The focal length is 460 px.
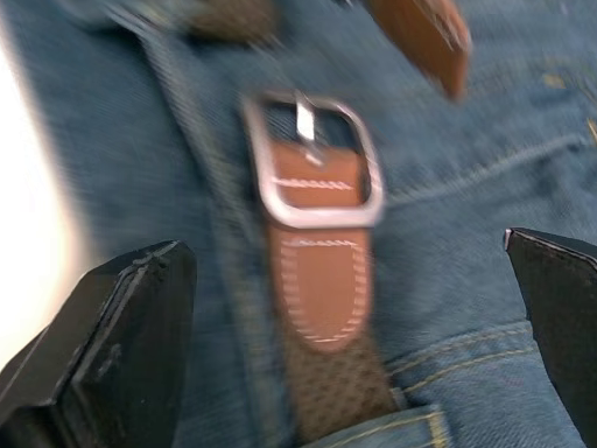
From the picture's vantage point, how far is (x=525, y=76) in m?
0.178

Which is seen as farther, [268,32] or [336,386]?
[268,32]

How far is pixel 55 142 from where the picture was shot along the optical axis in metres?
0.124

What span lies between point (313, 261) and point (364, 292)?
0.016m

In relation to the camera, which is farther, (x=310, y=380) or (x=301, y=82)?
(x=301, y=82)

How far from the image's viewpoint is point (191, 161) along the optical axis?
0.130m

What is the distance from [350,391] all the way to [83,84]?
11.2 centimetres

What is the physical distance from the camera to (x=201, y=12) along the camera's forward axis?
0.456 feet

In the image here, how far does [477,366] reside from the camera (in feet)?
0.400

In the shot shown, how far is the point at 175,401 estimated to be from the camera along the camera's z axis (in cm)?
8.3

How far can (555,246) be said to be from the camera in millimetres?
82

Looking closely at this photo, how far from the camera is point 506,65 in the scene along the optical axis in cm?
17.8

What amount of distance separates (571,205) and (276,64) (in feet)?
0.369

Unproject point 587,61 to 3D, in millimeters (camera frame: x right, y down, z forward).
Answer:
(126, -71, 191)

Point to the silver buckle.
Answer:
(314, 161)

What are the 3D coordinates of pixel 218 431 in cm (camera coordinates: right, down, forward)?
(-1.8, 4.7, 10.6)

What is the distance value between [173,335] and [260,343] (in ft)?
0.110
